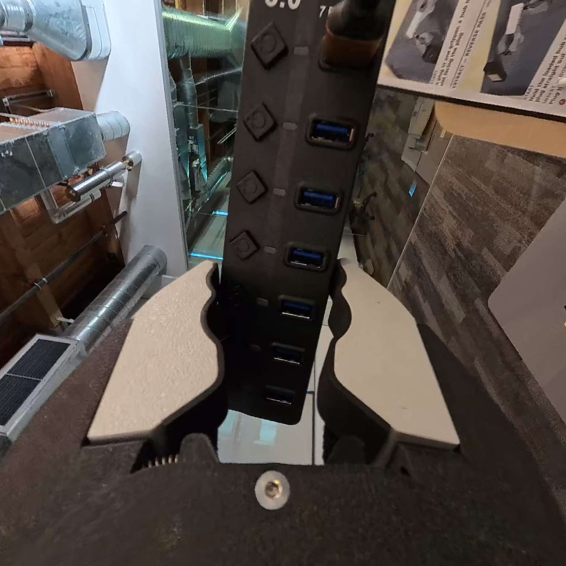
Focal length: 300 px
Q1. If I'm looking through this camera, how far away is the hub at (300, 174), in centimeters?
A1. Approx. 10.7 centimeters.

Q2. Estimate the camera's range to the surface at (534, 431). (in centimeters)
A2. Approx. 139.2 centimeters.

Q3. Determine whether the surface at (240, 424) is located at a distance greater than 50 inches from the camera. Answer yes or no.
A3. Yes.

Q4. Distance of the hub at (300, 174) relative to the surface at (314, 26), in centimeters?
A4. Approx. 4.3 centimeters.

